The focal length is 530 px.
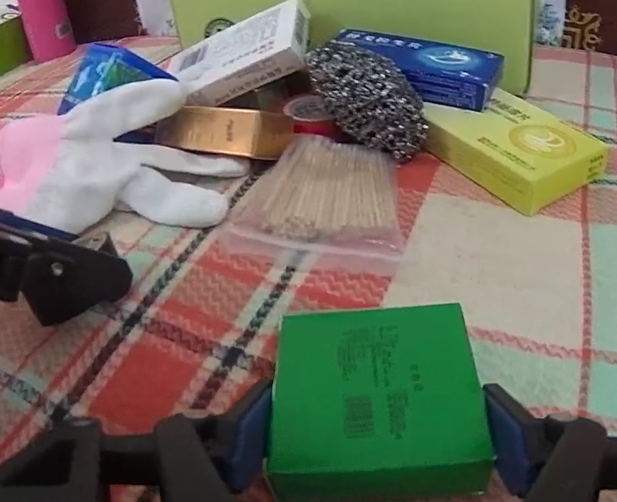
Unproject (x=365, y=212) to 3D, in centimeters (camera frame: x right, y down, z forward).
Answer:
(2.5, -1.7, 23.6)

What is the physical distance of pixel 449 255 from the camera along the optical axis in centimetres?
21.8

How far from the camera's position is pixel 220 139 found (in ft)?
0.911

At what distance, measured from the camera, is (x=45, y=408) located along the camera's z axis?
17.6cm

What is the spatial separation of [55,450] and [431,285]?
159mm

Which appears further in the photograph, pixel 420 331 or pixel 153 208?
pixel 153 208

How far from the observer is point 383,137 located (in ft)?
0.878

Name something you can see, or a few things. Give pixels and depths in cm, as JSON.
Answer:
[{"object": "flat green box", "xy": [379, 397], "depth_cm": 13.0}]

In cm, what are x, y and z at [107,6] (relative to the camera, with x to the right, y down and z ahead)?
(-27.4, -31.9, 60.7)

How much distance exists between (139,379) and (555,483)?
154mm

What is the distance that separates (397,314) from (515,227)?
0.351ft

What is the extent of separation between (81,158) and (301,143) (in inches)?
4.86

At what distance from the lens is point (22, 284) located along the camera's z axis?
5.40 inches

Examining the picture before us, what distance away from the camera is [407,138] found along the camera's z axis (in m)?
0.265

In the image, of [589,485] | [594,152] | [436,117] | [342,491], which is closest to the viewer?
[589,485]

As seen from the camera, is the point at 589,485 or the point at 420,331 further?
the point at 420,331

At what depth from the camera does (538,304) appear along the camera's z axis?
0.190 m

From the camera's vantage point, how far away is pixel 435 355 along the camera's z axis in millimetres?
138
